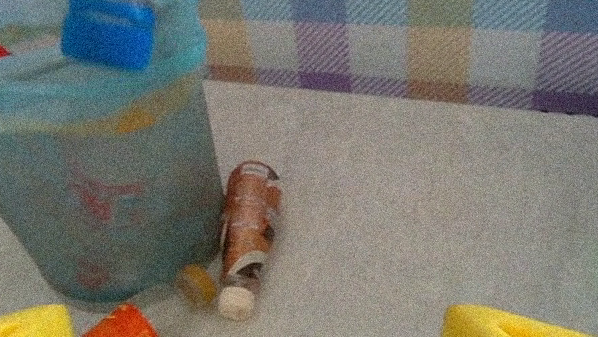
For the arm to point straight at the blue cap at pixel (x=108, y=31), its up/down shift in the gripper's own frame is 2.6 cm up.
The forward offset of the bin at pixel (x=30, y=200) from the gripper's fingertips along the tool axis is 31.5 cm.
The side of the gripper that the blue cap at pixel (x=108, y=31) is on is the left.
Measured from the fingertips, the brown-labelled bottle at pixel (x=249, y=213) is 43.9 cm away.
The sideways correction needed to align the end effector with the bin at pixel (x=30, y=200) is 19.1 cm left.
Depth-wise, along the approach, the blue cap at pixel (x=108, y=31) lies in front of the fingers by 10.3 cm.
